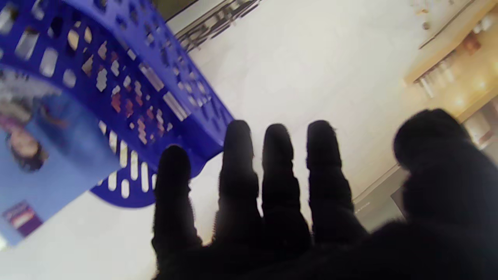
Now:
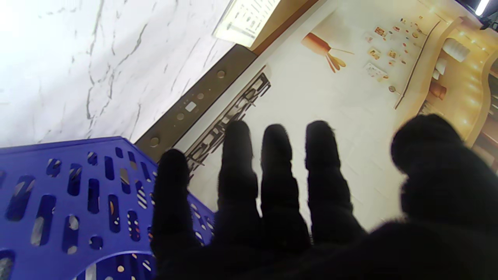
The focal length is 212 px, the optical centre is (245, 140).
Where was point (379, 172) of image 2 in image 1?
[375, 109]
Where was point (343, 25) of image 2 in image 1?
out of view
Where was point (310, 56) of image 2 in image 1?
out of view
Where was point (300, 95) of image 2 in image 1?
[326, 0]
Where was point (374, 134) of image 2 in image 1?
[387, 69]
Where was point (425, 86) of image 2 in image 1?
[461, 36]
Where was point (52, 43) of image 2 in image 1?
out of view
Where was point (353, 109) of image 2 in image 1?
[376, 35]
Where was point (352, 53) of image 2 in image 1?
out of view
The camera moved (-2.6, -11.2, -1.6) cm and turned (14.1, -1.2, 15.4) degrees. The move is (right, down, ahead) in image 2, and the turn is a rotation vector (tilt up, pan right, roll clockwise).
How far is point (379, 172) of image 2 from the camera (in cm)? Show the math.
In image 1: (375, 109)
Lens distortion: small
With the camera's turn undone = (375, 109) rotated by (-14.1, 1.2, -15.4) degrees = (372, 127)
Shift in y = 127 - 172 = -45 px
Pixels from centre = 127 - 140 = -13 px
Depth = (focal length * move down - pixels from centre * move ahead) / shift = (212 * (-11.2) - (-13) * (-1.6)) / (-45) = (-2374.4 - 20.8) / (-45) = -2395.2 / (-45) = 53.2 cm
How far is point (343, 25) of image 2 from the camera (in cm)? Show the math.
In image 1: out of view, so can't triangulate
Depth ~ 61.6 cm
